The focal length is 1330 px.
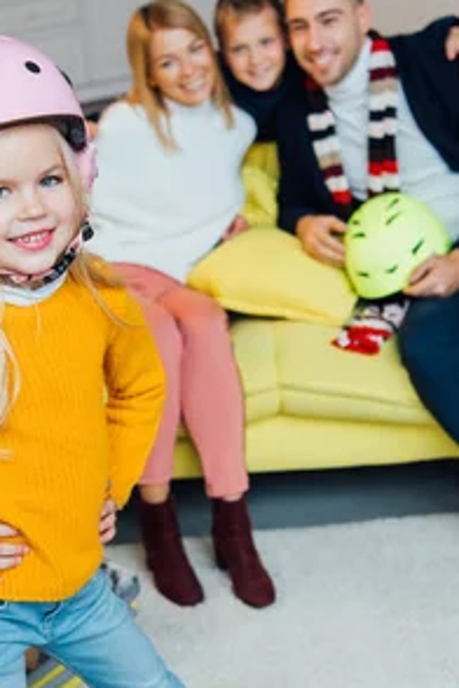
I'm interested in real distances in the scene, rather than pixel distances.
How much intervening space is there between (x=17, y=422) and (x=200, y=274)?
54.1 inches

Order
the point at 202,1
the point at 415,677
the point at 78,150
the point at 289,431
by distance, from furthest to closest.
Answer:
the point at 202,1
the point at 289,431
the point at 415,677
the point at 78,150

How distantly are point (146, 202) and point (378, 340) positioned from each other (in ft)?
1.93

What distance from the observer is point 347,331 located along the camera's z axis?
107 inches

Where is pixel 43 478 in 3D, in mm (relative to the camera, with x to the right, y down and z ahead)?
(-210, 151, 1490)

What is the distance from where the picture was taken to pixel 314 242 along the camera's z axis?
2.83 meters

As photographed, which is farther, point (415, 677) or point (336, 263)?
point (336, 263)

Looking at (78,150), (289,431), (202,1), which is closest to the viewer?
(78,150)

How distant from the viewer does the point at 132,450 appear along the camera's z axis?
1.66 metres

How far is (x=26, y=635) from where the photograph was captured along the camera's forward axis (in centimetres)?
153

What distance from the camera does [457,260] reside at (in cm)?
267

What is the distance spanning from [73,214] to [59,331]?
0.14 m

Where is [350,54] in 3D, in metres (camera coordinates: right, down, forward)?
(0.24, -0.58, 2.76)

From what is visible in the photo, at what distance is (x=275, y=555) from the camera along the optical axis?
2688 millimetres

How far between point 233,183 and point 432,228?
0.48m

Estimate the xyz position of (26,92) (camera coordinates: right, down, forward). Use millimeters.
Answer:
(-204, -252, 1357)

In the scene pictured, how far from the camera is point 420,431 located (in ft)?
8.88

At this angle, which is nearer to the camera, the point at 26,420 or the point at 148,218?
the point at 26,420

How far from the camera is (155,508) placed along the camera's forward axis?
2.60 m

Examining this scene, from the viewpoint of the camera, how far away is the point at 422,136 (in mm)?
2822

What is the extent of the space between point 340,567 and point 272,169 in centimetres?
100

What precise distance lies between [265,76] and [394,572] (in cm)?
109

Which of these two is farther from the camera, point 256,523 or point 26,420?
point 256,523
